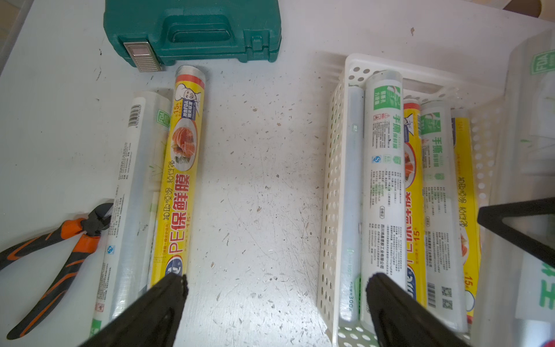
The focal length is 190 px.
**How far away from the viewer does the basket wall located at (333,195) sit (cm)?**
25.5

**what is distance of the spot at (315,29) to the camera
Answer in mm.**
365

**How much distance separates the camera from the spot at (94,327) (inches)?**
7.9

